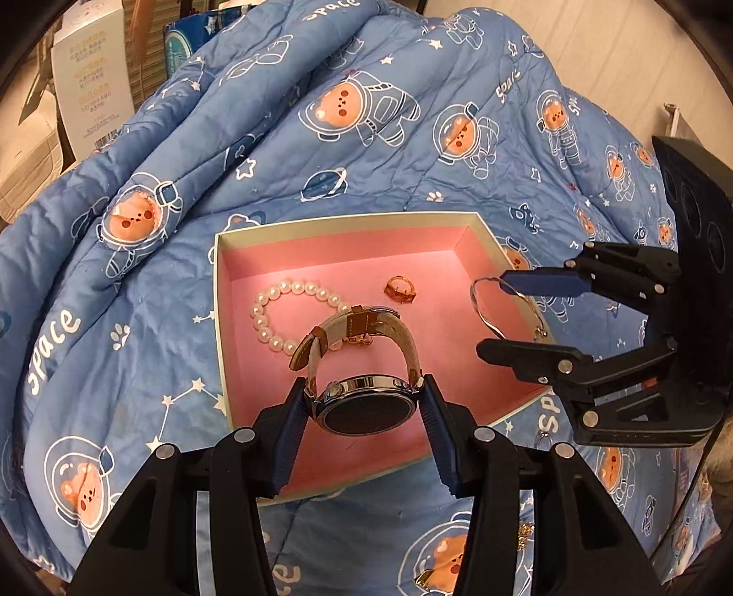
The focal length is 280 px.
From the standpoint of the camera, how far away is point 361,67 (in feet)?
0.648

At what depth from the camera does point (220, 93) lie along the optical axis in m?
0.156

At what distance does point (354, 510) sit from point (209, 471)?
0.335 ft

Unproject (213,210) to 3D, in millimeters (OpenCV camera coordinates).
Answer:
(-135, -87, 212)

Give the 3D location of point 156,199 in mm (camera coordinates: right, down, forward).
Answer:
(-159, -83, 157)

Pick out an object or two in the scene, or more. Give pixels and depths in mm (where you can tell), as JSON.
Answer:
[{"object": "pearl bracelet", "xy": [274, 316]}, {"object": "pink-lined jewelry box", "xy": [485, 236], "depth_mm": 206}, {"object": "amber ring", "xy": [400, 289]}, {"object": "watch", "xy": [366, 404], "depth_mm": 101}, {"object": "thin silver bangle", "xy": [504, 307]}]

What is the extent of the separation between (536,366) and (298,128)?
0.249 meters

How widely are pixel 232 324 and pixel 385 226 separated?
0.406ft

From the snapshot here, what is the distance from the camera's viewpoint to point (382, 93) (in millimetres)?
200

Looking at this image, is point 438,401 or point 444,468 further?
point 438,401

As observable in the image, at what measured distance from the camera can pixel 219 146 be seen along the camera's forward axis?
0.571 feet

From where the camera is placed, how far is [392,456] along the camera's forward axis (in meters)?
0.147

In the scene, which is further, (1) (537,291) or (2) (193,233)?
(2) (193,233)

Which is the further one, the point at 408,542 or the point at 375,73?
the point at 375,73

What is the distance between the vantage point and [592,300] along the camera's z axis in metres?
0.263

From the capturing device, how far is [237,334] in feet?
0.554

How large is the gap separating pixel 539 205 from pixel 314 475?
414 mm

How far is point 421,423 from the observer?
166 mm
